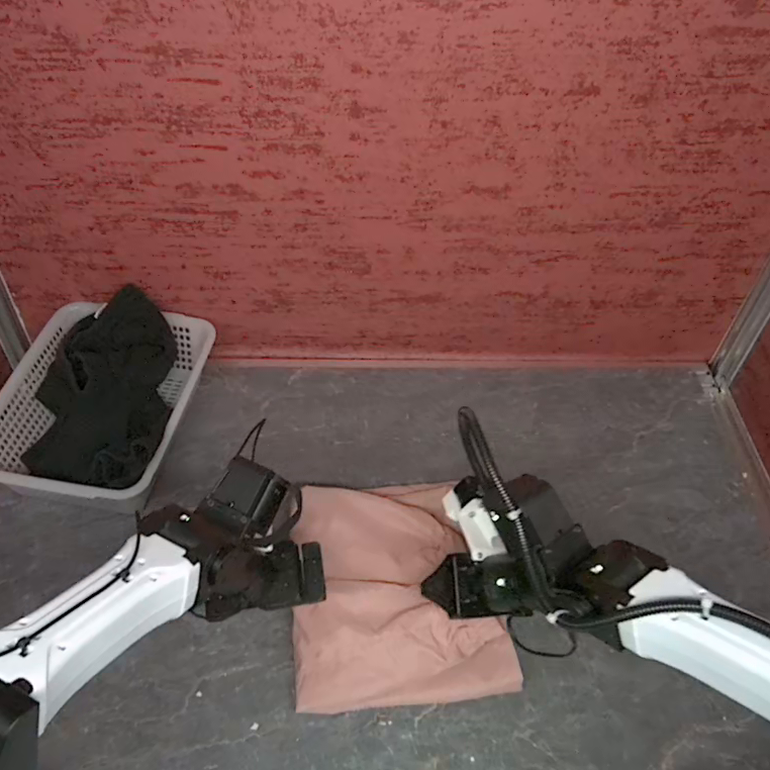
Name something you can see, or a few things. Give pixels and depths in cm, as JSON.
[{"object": "black shorts in basket", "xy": [122, 351], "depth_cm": 113.0}, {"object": "white perforated plastic basket", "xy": [191, 337], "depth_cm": 116.7}]
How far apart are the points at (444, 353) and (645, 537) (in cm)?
44.1
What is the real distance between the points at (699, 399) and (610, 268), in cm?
27.7
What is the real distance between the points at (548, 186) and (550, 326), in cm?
26.5
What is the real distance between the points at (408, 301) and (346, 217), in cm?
18.9
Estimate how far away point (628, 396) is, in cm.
121.0
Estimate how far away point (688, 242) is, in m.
1.084
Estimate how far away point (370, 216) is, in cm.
104.3
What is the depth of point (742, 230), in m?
1.071
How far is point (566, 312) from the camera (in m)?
1.185
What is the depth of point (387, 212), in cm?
103.5
